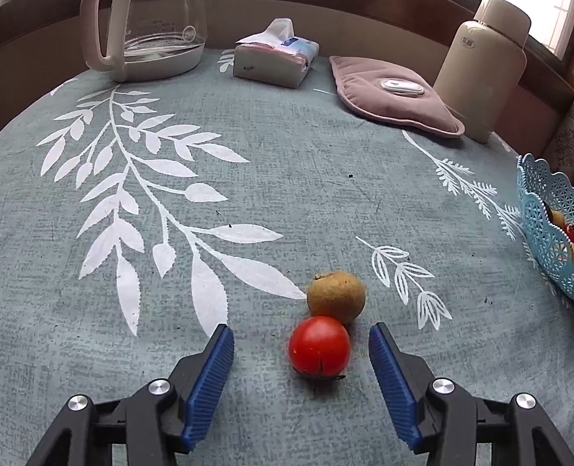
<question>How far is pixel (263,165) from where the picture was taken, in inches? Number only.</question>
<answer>8.8</answer>
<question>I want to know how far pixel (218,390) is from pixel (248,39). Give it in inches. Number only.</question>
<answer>15.8</answer>
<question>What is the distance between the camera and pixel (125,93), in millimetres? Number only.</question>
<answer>285</answer>
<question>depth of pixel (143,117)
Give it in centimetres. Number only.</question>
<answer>24.6</answer>
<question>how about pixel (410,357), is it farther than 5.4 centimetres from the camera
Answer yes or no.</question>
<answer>yes</answer>
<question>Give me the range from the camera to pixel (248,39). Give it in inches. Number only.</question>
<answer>13.2</answer>
